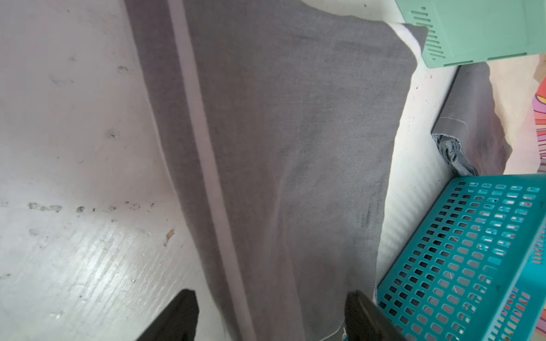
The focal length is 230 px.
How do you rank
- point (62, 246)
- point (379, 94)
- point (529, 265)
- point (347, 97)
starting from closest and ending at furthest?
point (62, 246), point (347, 97), point (379, 94), point (529, 265)

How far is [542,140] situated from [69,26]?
2.997ft

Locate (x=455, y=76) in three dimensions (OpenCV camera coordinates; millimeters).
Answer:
(227, -109, 293)

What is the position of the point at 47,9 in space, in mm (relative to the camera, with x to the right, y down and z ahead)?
(-96, -64, 97)

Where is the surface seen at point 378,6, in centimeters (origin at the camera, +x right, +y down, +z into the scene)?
(8.8, -12.9, 19.7)

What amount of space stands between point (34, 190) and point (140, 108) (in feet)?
0.19

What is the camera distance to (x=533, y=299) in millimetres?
366

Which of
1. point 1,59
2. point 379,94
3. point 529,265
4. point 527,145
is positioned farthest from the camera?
point 527,145

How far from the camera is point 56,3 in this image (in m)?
0.10

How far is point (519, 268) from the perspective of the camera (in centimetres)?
20.9

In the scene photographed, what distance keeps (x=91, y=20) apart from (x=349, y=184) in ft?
0.59

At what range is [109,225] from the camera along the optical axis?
0.409ft

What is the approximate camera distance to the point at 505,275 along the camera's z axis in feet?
0.70

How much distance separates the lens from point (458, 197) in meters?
0.30

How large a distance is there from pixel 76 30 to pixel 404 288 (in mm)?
339

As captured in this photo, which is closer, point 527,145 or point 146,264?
point 146,264

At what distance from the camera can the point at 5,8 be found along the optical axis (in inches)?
3.59

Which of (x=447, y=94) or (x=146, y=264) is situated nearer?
(x=146, y=264)

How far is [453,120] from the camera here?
27.2 centimetres

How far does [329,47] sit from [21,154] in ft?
0.56

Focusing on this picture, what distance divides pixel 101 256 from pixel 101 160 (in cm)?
5.0

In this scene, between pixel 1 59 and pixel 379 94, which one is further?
pixel 379 94

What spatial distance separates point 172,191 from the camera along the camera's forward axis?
13.9 cm
